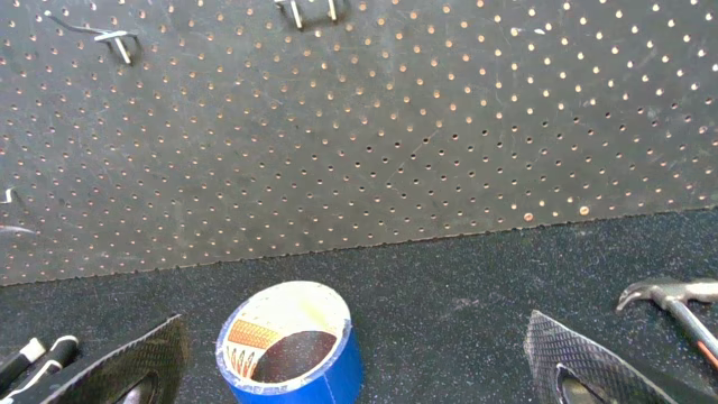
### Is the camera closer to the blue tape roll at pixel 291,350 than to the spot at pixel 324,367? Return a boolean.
False

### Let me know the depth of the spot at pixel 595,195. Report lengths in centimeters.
33.4 centimeters

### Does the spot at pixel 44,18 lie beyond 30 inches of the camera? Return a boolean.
False

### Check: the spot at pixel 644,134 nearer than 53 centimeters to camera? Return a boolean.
True

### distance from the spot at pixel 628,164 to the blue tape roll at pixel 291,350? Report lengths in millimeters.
325 millimeters

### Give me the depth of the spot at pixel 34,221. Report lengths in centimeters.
39.7 centimeters

